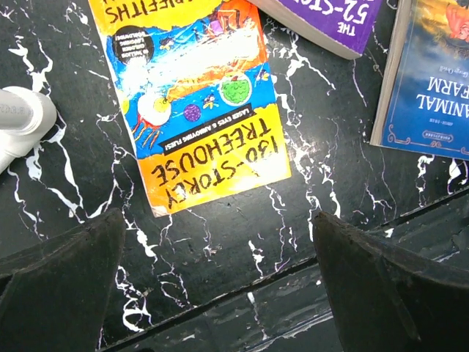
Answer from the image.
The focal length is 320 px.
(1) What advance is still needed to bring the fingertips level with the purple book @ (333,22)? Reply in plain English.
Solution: 0.193 metres from the fingertips.
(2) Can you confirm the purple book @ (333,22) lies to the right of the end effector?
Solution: Yes.
